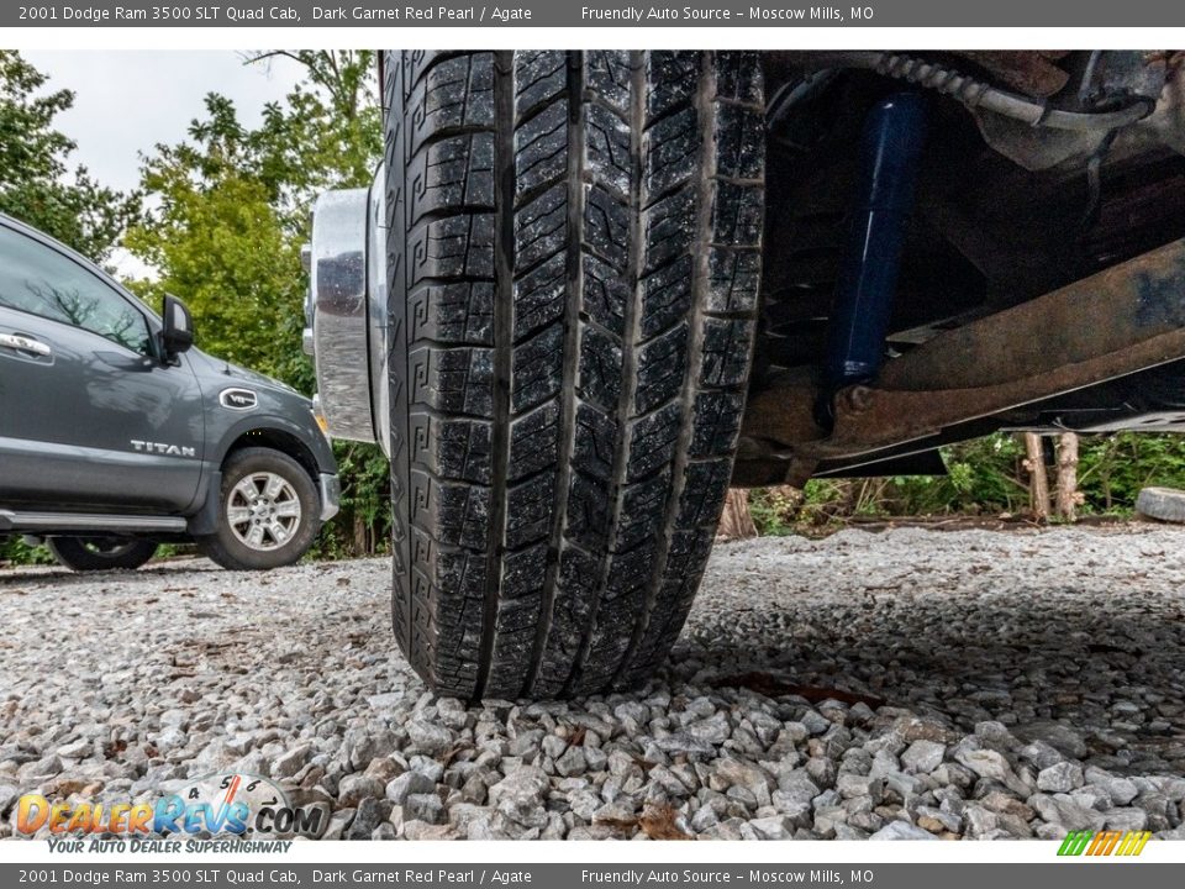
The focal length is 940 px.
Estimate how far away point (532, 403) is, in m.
0.673
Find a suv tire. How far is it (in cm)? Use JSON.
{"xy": [562, 353], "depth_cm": 66.9}
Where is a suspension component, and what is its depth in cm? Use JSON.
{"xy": [874, 241], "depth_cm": 77.3}
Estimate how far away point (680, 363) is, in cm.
67.9
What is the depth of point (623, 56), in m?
0.655
